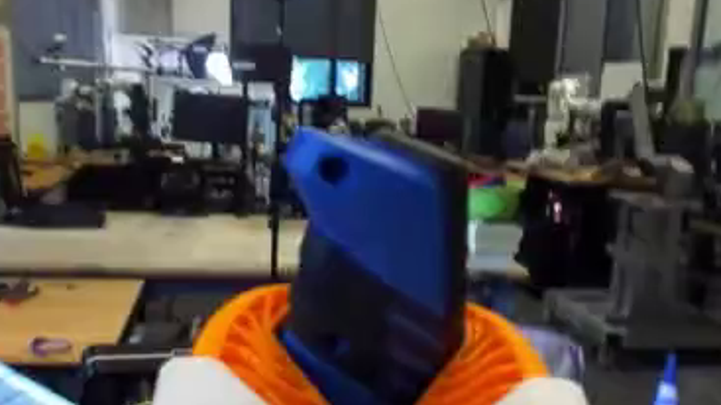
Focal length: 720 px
Could you check if the surface at column 16, row 305 is closer to the camera than 1 metre? Yes or no?
no
how far is it the surface at column 69, row 331 to the surface at column 317, row 83
5.38 metres
What's the as-the-crow-flies distance from the surface at column 704, row 236 to the surface at column 535, row 232?
1.02 metres
Give the depth of the surface at column 69, row 331 relative to the camera.
1.50 metres
Give me the range from the camera to the surface at column 704, row 236.
4.12 metres
In terms of depth, which comes first from the camera: the surface at column 676, row 115 or the surface at column 317, row 83?
the surface at column 676, row 115
What's the camera's distance to the surface at column 293, row 227?
2.86 metres
